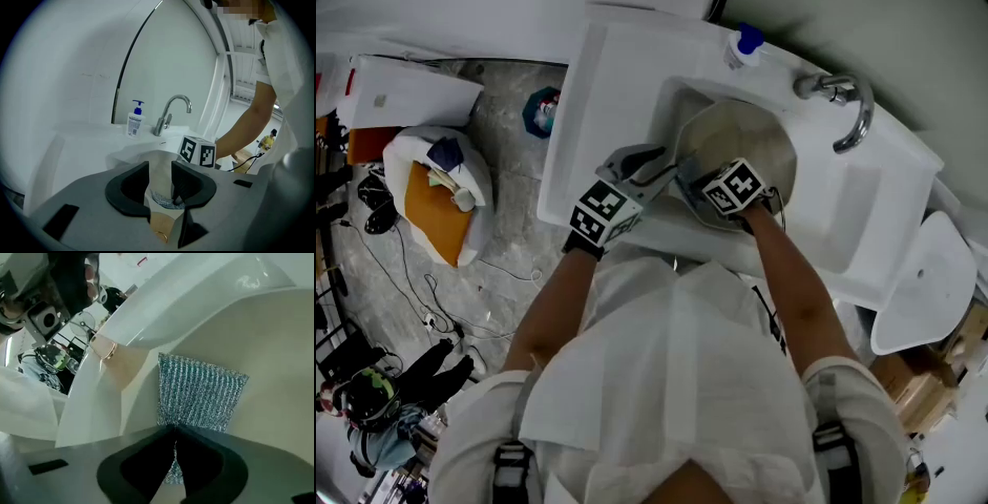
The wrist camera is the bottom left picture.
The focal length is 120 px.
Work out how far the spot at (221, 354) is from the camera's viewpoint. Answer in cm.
11.0
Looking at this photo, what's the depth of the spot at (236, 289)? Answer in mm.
121
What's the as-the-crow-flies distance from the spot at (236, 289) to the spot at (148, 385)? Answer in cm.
17.5
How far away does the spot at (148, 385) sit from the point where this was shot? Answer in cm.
12.1
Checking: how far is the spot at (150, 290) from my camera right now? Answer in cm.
26.0
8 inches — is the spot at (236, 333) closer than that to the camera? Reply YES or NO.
YES
